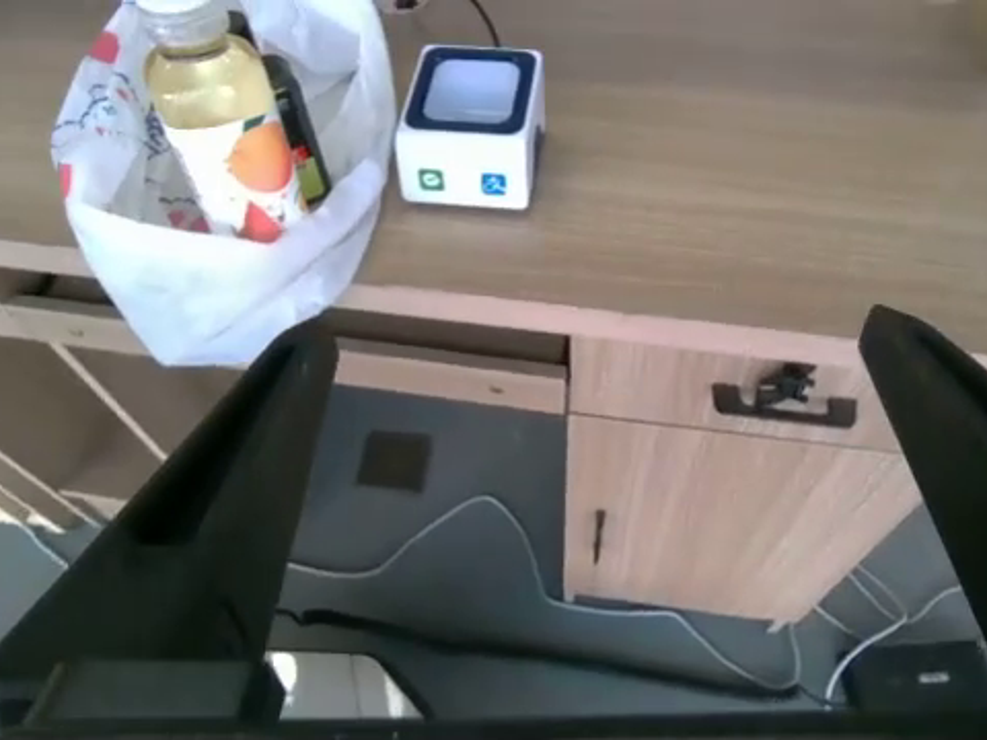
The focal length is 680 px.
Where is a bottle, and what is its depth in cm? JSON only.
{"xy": [204, 72], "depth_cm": 34.3}
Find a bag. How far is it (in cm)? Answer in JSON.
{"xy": [208, 290], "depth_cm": 39.8}
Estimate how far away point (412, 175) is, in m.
0.482
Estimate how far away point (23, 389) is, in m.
0.918
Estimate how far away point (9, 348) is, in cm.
89.2
